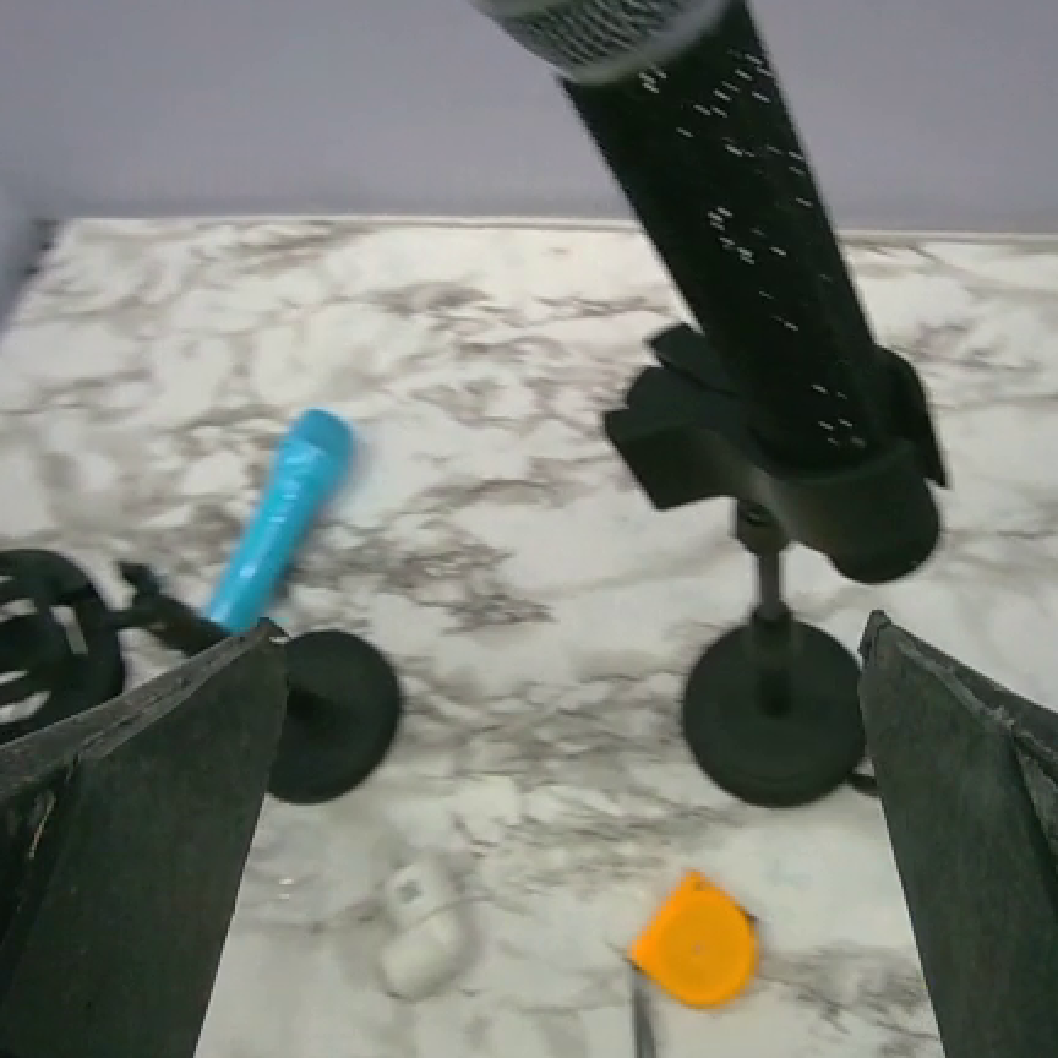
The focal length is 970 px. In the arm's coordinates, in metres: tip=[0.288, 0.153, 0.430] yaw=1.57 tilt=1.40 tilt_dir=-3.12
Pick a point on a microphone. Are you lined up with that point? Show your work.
Microphone: pixel (731, 214)
Going straight down, the gripper lands at: (727, 947)
Offset right in the image ~ 0.032 m
Offset up in the image ~ 0.098 m
Image right, in the arm's axes = (cos(yaw), sin(yaw)) = (cos(1.57), sin(1.57)) = (0.001, 1.000)
Image up, in the arm's axes = (-sin(yaw), cos(yaw)) = (-1.000, 0.001)
Move = offset right * image right + offset up * image up = 0.032 * (0.001, 1.000) + 0.098 * (-1.000, 0.001) = (-0.098, 0.032) m
Goal = tip + move = (0.288, 0.153) + (-0.098, 0.032) = (0.190, 0.185) m
Distance to move = sqrt((-0.098)**2 + 0.032**2) = 0.103 m
Lined up (within 0.02 m)? 0.103 >= 0.02, so no
